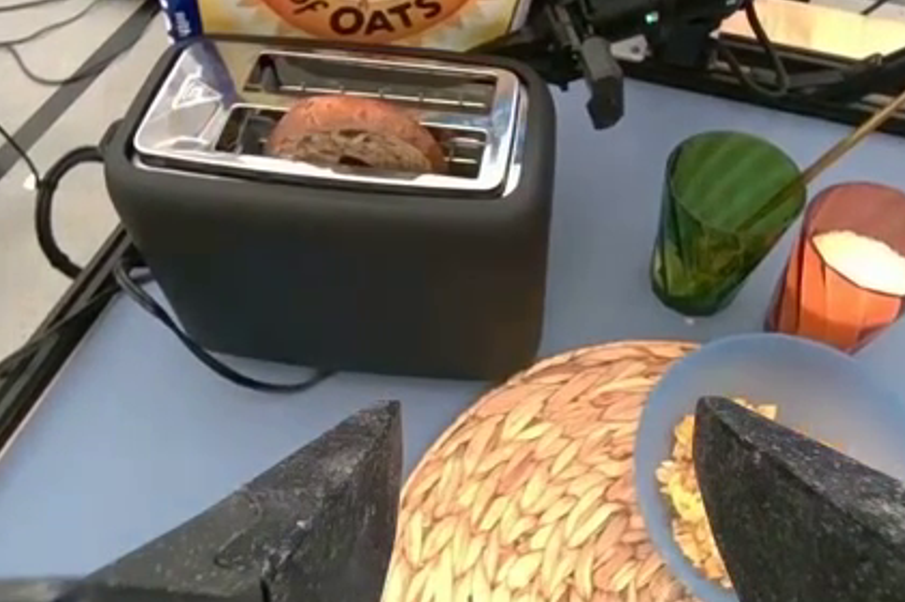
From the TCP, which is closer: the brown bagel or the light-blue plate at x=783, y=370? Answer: brown bagel
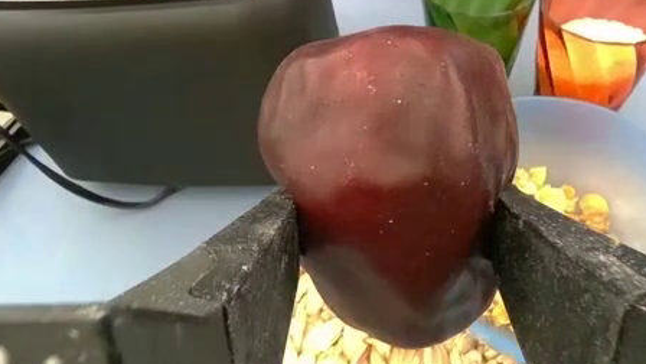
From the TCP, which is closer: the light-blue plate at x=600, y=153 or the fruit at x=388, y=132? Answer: fruit
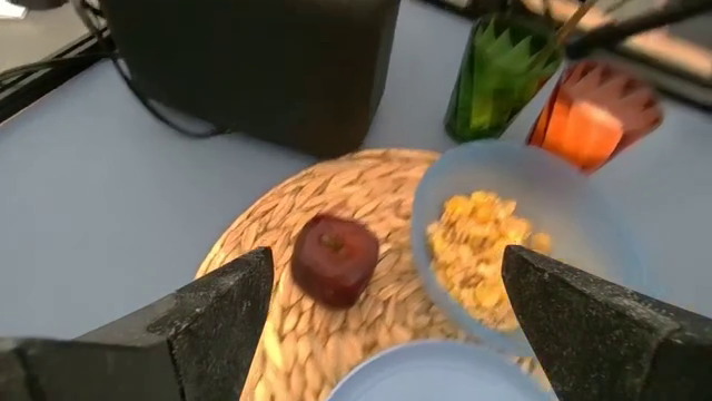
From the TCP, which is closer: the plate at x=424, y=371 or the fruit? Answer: fruit
